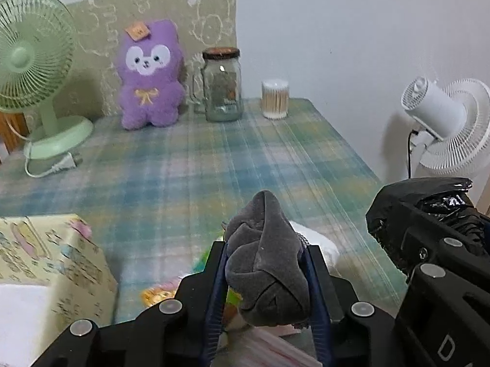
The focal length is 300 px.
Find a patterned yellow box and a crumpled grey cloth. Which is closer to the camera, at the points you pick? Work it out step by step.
Patterned yellow box: pixel (17, 267), depth ≈ 21.2 cm
Crumpled grey cloth: pixel (265, 267), depth ≈ 9.7 cm
Depths: 9.7 < 21.2
Closer: crumpled grey cloth
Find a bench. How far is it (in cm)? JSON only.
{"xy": [183, 175], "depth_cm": 43.0}
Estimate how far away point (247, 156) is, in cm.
47.6
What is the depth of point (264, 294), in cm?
9.6
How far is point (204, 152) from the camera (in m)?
0.49
